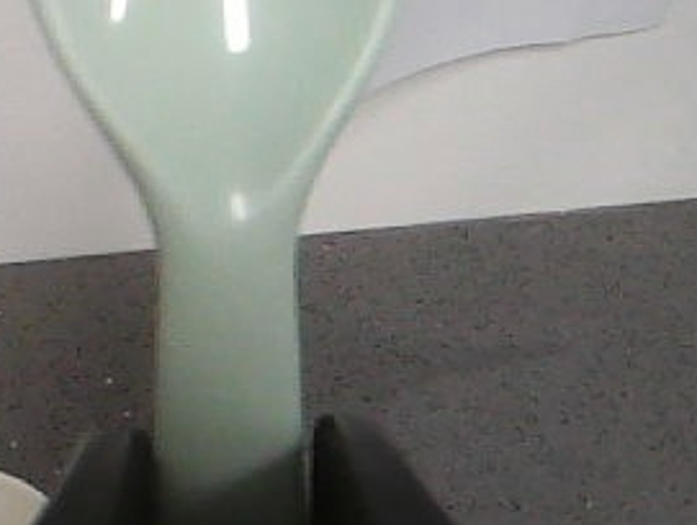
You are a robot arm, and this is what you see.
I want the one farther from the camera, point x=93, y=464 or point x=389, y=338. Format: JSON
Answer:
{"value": "point x=389, y=338"}
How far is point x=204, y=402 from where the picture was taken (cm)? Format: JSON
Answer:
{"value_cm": 11.1}
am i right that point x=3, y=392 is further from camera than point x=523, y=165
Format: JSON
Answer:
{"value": false}
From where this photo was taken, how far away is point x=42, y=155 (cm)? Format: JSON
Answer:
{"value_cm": 62.5}
